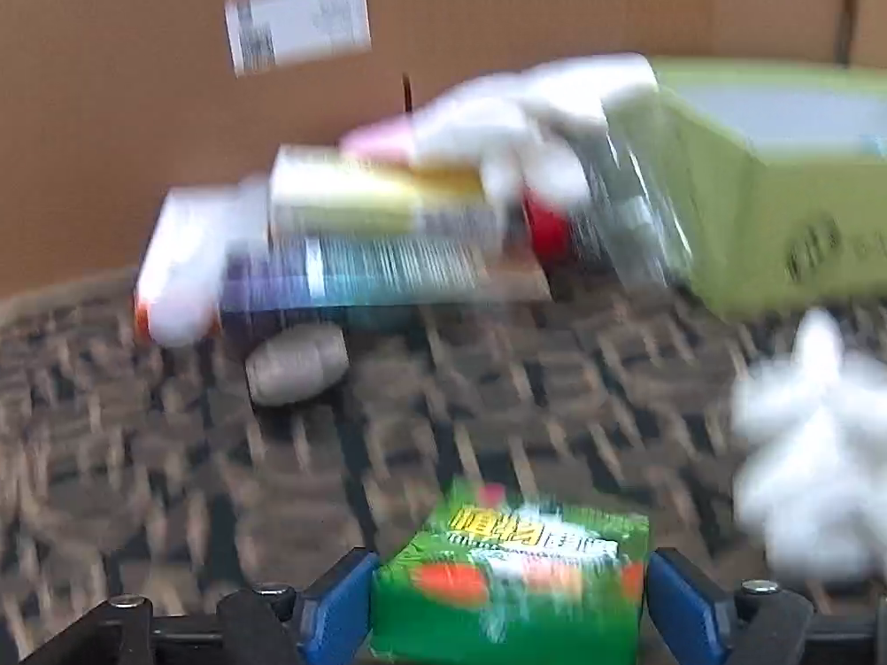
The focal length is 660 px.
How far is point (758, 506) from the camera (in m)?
0.19
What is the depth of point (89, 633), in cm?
8.1
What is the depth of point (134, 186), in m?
0.34
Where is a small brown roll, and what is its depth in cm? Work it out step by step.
Position in the image: (296, 363)
Edges: (245, 376), (348, 352)
Size in pixels = sqrt((348 - 245)^2 + (376 - 352)^2) = 106 px
Physical size: about 4.2 cm
Depth = focal length * physical size / size in pixels = 660 * 4.2 / 106 = 26.2 cm
